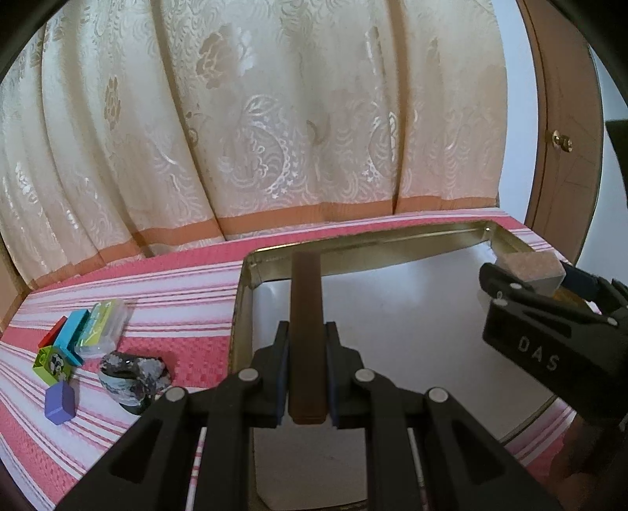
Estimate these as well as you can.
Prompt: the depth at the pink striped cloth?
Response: 24.9 cm

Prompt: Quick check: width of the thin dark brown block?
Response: 1.6 cm

